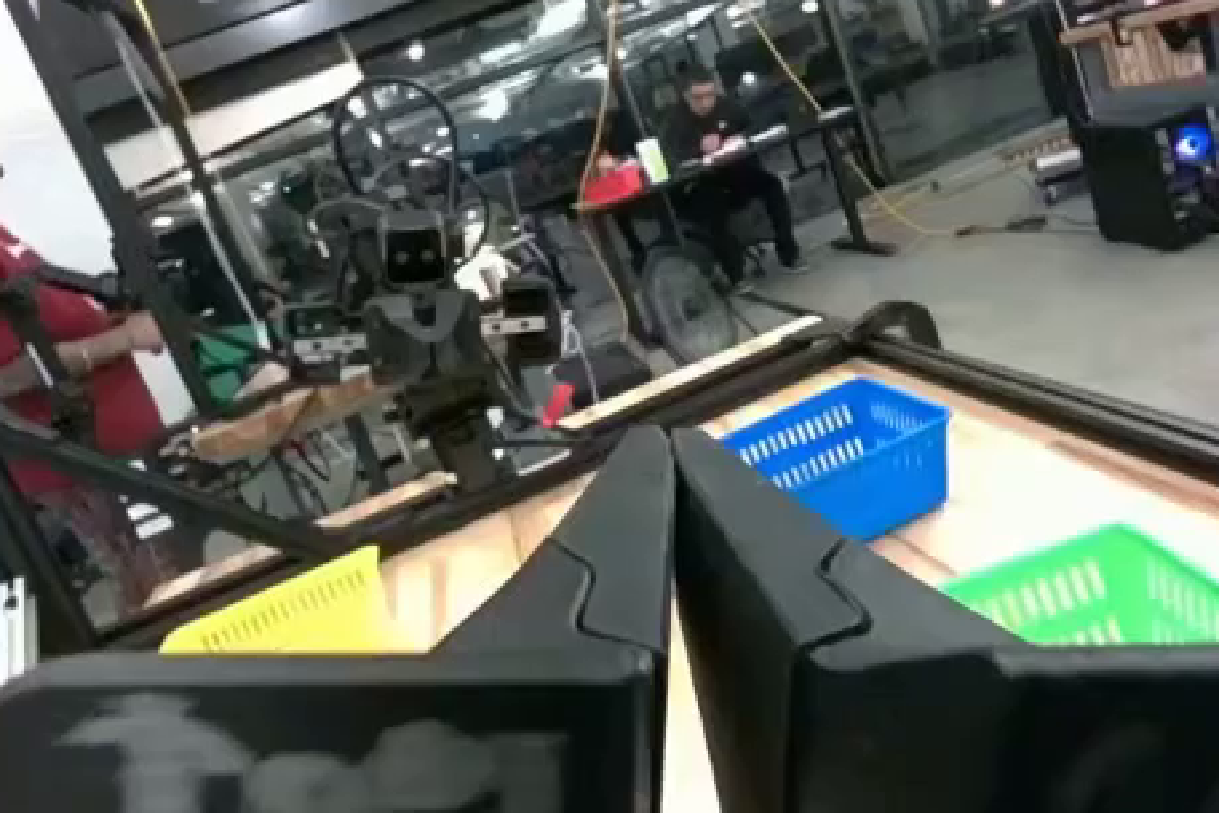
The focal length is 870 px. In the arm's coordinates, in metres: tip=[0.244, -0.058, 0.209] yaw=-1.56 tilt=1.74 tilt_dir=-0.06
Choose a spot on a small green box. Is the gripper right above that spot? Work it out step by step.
Small green box: pixel (1102, 589)
Where the gripper would land: below the image
Offset right in the image ≈ 0.130 m
Offset up in the image ≈ 0.220 m
Image right, in the arm's axes = (cos(yaw), sin(yaw)) = (cos(-1.56), sin(-1.56)) = (0.011, -1.000)
Image up, in the arm's axes = (-sin(yaw), cos(yaw)) = (1.000, 0.011)
Move = offset right × image right + offset up × image up = 0.130 × (0.011, -1.000) + 0.220 × (1.000, 0.011) = (0.221, -0.128) m
Target = tip + move = (0.244, -0.058) + (0.221, -0.128) = (0.465, -0.186) m
Distance to move = √(0.221² + (-0.128)²) = 0.255 m
Lined up (within 0.02 m)? 0.255 ≥ 0.02, so no
